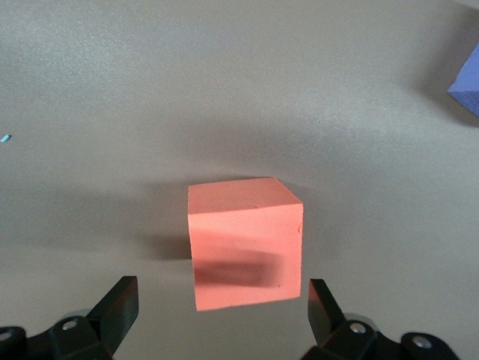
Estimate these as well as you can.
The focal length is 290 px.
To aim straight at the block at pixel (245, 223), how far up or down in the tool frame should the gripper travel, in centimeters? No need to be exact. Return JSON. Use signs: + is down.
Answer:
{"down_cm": -4}
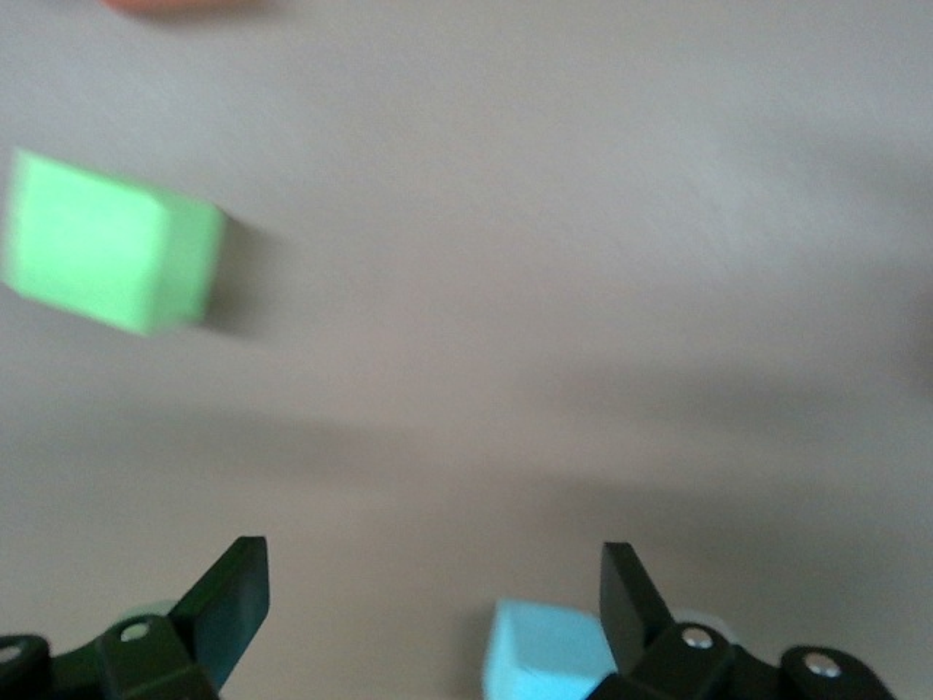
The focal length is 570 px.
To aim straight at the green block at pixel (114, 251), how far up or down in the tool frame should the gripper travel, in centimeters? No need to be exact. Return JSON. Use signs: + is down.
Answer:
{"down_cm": -10}
